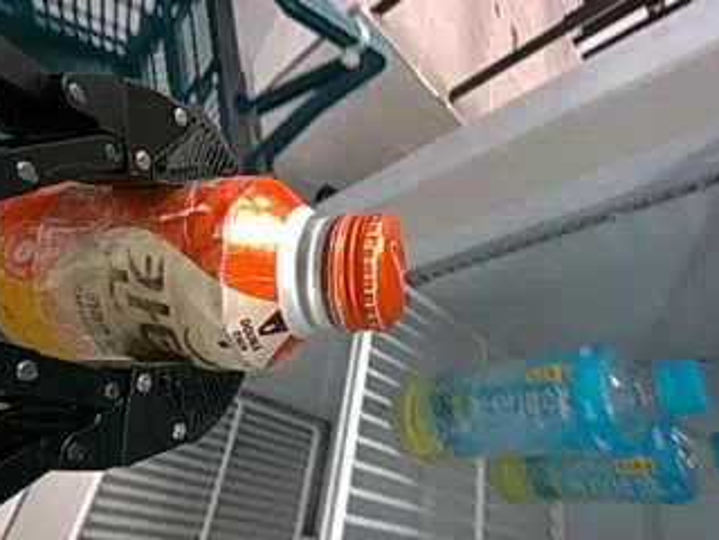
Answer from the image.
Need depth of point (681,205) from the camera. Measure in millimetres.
310 millimetres
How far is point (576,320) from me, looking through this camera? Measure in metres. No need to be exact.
0.46 metres
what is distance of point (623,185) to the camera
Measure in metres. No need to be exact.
0.30 metres
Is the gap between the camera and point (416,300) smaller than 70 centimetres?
yes
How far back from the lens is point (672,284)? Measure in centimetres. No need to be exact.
39 centimetres
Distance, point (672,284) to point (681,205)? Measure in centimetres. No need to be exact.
10 centimetres
